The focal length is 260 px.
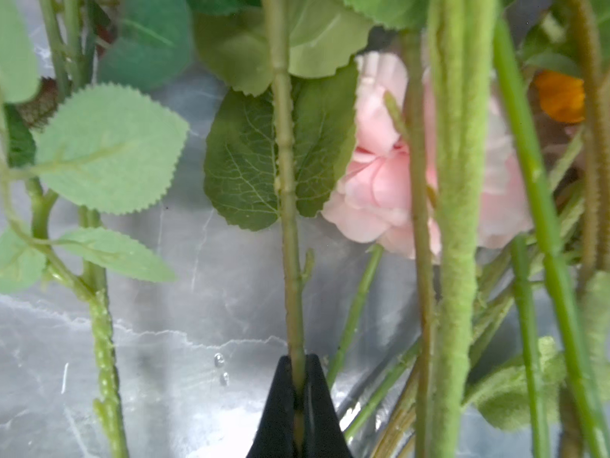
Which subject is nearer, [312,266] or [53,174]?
[53,174]

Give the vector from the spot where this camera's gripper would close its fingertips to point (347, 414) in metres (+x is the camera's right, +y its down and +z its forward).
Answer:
(0.021, 0.027, 0.017)

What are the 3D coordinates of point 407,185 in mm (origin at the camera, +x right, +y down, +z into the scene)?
(31, -13, 78)

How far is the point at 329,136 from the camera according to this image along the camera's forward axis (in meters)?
0.08

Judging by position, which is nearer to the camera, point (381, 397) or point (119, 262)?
point (119, 262)

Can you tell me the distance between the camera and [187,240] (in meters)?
0.11

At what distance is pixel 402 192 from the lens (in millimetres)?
79

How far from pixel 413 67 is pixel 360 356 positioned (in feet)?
0.34

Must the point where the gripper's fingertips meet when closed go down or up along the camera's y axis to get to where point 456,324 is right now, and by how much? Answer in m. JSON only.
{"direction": "up", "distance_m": 0.025}

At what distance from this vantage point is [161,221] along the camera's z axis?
0.11 metres

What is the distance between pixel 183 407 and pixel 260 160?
0.336 ft

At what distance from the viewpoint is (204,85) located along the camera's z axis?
113 mm

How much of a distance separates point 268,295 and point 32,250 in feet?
0.28

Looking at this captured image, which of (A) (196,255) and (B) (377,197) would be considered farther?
(A) (196,255)

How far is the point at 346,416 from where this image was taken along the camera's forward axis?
0.371ft

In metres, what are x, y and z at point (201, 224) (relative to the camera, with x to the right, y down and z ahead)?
(-0.046, -0.002, 0.112)

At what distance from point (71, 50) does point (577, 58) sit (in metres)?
0.17

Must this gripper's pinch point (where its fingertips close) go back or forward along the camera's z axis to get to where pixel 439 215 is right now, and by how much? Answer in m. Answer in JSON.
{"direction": "back", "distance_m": 0.030}

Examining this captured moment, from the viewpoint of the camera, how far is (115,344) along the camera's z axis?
0.11 m

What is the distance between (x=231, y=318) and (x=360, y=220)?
0.07m

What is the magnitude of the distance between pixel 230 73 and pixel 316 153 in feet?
0.14

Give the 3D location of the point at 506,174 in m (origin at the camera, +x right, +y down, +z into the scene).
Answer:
(0.054, -0.014, 0.070)

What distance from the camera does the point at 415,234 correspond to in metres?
0.08

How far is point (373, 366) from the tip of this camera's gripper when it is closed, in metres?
0.04

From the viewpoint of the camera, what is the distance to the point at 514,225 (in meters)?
0.07
